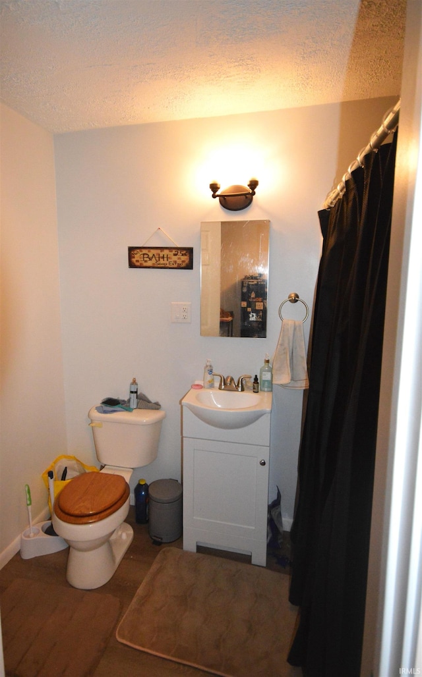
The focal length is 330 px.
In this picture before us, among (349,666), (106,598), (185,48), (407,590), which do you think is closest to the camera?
(407,590)

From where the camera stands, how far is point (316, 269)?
1.88 metres

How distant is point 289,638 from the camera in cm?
146

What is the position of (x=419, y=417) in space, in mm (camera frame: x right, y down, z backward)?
(304, 116, -479)

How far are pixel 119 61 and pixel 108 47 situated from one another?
0.28ft

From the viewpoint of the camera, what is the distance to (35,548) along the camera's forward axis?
6.18 feet

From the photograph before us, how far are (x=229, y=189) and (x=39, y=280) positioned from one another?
1262mm

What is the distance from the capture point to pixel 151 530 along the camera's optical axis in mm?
2010

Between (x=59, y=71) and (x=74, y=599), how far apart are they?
252cm

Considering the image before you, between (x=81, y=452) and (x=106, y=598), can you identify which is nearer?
(x=106, y=598)

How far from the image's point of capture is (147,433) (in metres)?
2.04

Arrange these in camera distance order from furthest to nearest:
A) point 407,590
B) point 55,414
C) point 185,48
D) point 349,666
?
point 55,414 > point 185,48 > point 349,666 > point 407,590

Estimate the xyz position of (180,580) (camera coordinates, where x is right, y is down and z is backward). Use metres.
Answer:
(-0.16, 1.28, -1.73)

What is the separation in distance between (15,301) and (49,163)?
36.4 inches

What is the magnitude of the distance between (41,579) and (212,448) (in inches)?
44.6

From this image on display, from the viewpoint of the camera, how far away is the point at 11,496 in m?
1.84

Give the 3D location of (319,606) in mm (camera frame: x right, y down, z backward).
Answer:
(357, 881, -1078)

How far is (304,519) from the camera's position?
148cm

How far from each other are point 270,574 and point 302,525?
53 cm

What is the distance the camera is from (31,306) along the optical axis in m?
1.95

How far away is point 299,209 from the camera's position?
73.3 inches

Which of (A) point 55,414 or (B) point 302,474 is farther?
(A) point 55,414

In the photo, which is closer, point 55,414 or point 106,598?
point 106,598
